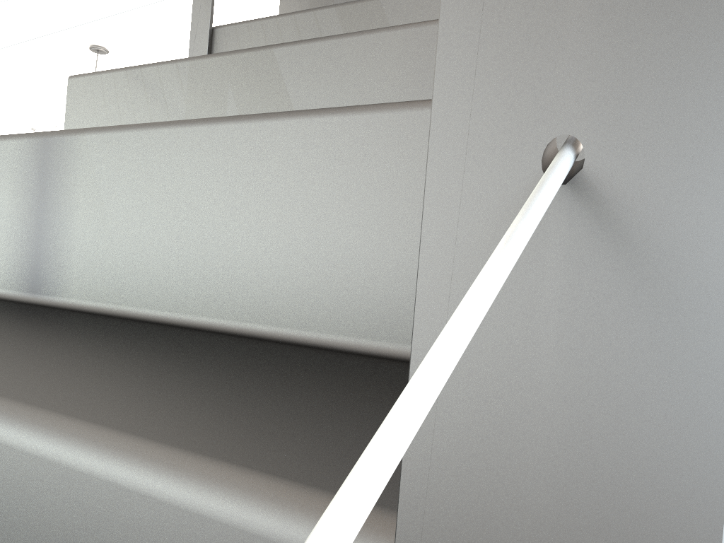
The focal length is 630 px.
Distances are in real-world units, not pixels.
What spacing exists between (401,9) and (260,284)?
0.68 m

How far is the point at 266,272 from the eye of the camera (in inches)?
17.8

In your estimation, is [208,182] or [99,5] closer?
[208,182]

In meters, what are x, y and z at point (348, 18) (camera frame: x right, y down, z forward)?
(-0.02, -0.43, 1.01)

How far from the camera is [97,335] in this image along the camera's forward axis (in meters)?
0.39

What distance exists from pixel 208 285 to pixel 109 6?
2.41 metres

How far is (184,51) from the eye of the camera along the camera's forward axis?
2884 mm

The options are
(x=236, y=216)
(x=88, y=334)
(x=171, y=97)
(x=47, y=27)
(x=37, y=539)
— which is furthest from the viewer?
(x=47, y=27)

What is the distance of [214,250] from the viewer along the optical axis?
0.48 m

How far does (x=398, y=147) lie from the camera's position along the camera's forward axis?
0.40 metres

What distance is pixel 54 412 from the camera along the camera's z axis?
0.19 metres

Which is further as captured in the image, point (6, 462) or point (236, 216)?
point (236, 216)

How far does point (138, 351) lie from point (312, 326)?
130 millimetres

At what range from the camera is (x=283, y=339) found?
437 mm

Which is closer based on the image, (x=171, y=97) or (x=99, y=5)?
(x=171, y=97)

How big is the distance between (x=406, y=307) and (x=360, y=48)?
1.39 ft

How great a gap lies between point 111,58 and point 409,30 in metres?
2.84

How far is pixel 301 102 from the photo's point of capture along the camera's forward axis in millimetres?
748

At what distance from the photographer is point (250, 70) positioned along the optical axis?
0.79 metres

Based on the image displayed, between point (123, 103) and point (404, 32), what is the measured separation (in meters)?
0.46

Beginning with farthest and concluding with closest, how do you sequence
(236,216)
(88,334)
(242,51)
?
(242,51)
(236,216)
(88,334)

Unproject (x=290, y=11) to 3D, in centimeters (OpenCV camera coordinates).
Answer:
(-16, -61, 138)

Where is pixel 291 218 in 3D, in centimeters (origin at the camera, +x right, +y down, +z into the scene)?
(-5, -5, 44)
